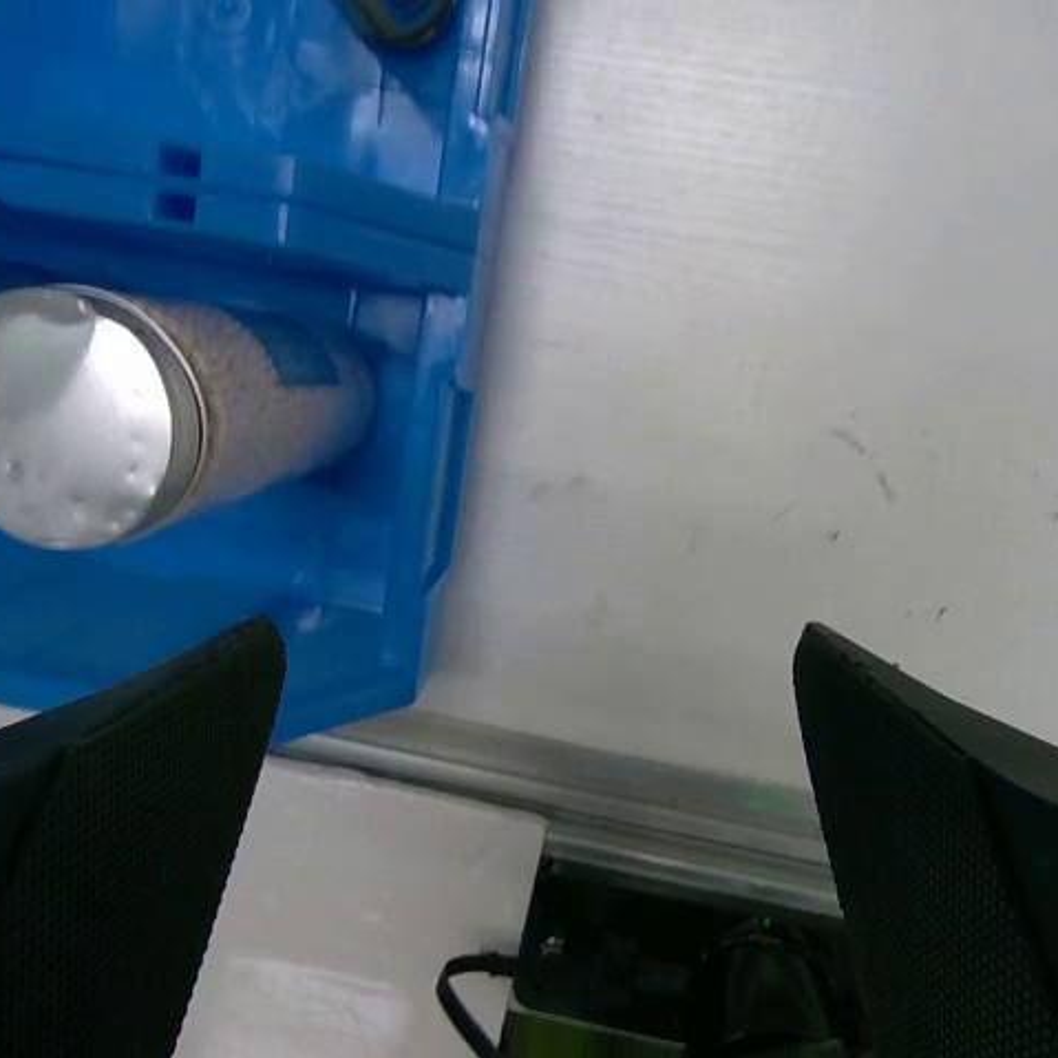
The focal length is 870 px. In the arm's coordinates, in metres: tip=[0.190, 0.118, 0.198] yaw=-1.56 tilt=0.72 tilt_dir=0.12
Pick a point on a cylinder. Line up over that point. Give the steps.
Cylinder: pixel (98, 418)
Going straight down, the gripper lands at: (605, 500)
Offset right in the image ≈ -0.101 m
Offset up in the image ≈ 0.036 m
Image right, in the arm's axes = (cos(yaw), sin(yaw)) = (cos(-1.56), sin(-1.56)) = (0.011, -1.000)
Image up, in the arm's axes = (-sin(yaw), cos(yaw)) = (1.000, 0.011)
Move = offset right × image right + offset up × image up = -0.101 × (0.011, -1.000) + 0.036 × (1.000, 0.011) = (0.035, 0.101) m
Target = tip + move = (0.190, 0.118) + (0.035, 0.101) = (0.225, 0.219) m
Distance to move = √(0.035² + 0.101²) = 0.107 m
Lined up to begin with (within 0.02 m)? 0.107 ≥ 0.02, so no
